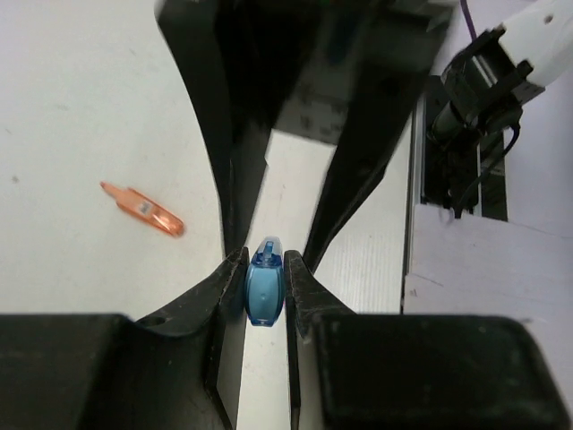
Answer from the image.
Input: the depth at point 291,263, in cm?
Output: Around 12.3 cm.
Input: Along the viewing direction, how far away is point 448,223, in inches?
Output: Around 17.0 in.
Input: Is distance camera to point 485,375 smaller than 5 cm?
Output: Yes.
